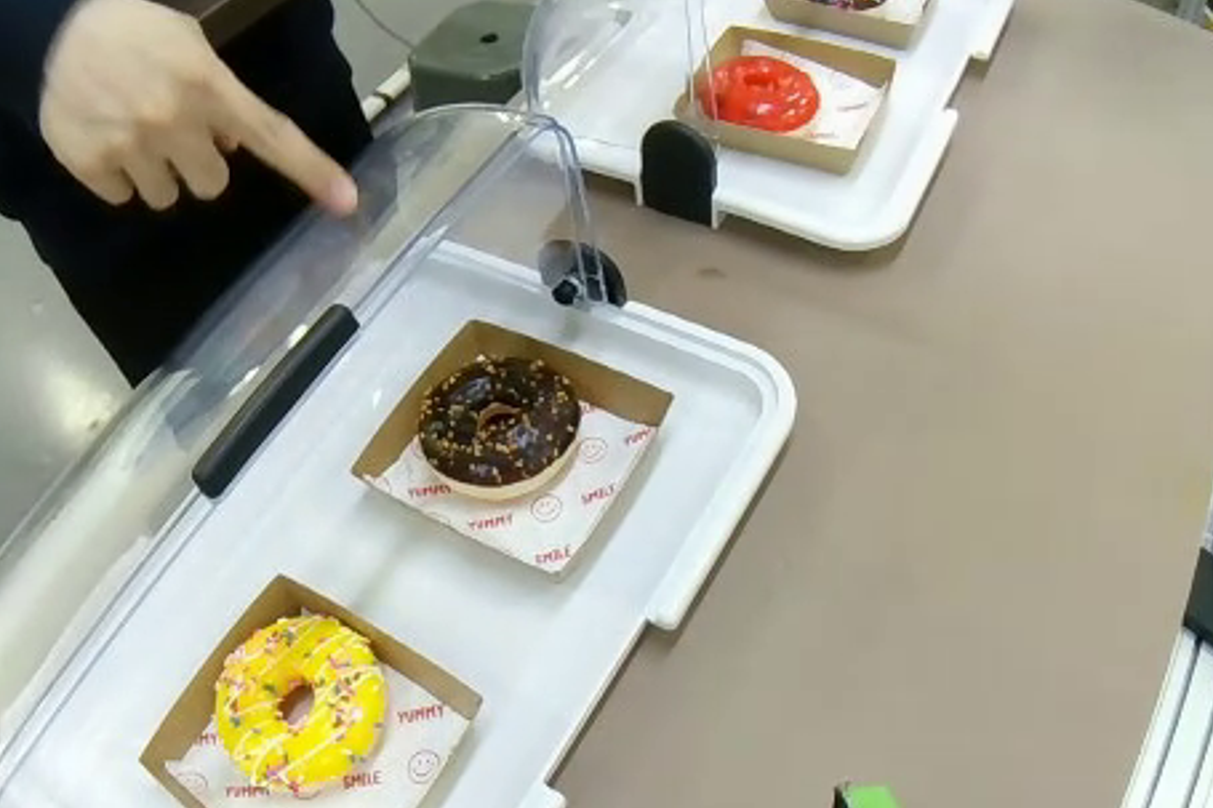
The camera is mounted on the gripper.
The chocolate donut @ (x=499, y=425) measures 0.090 metres across.
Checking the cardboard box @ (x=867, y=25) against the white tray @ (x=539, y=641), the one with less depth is the white tray.
